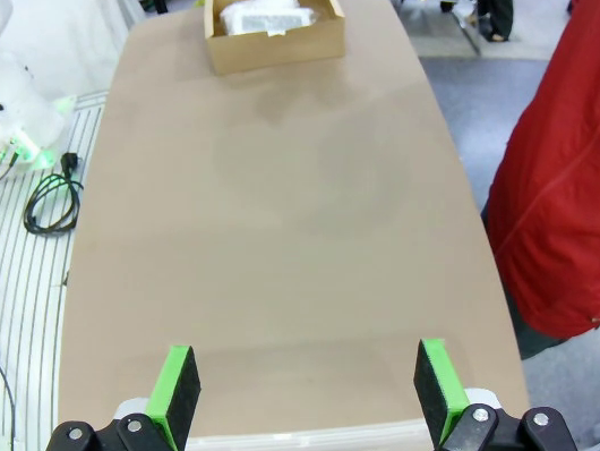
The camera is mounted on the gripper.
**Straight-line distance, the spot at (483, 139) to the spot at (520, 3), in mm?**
1561 millimetres

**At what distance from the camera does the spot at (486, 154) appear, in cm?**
171.9 centimetres

